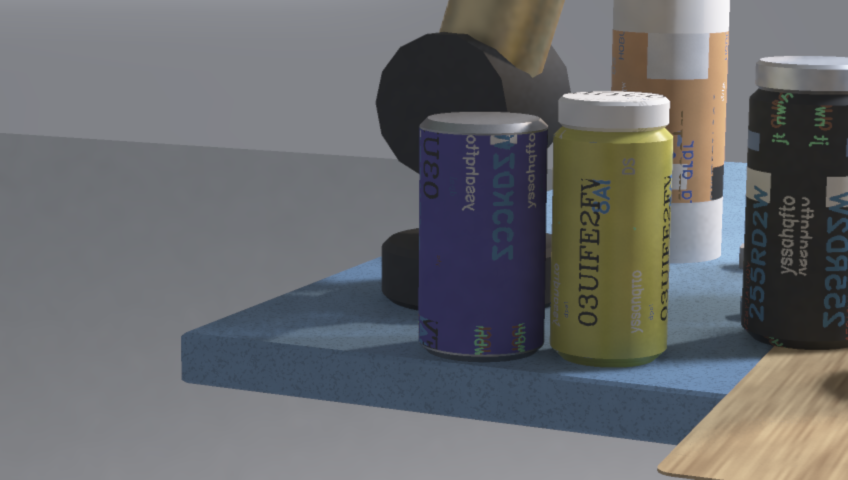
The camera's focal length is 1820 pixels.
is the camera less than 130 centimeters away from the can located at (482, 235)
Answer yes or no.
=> yes
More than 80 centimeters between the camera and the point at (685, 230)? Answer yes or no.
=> yes
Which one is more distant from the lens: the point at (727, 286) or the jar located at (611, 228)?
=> point at (727, 286)
